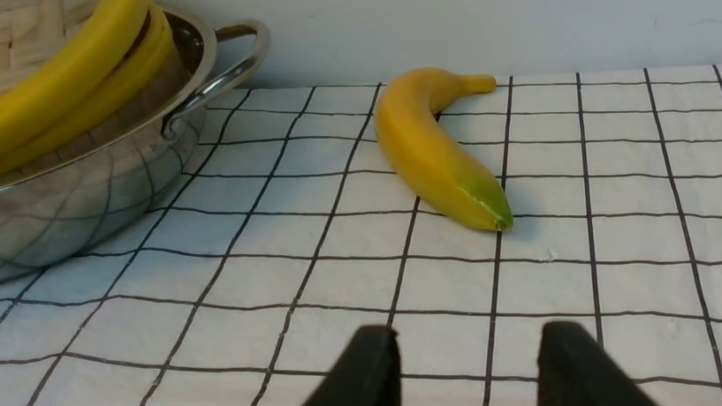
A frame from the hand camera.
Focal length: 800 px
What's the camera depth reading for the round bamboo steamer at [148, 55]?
About 0.466 m
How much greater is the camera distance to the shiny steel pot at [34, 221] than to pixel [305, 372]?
About 0.056 m
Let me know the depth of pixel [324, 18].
About 0.575 m
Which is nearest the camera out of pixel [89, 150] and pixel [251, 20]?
Pixel [89, 150]
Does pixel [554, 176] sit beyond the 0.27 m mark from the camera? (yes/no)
Yes
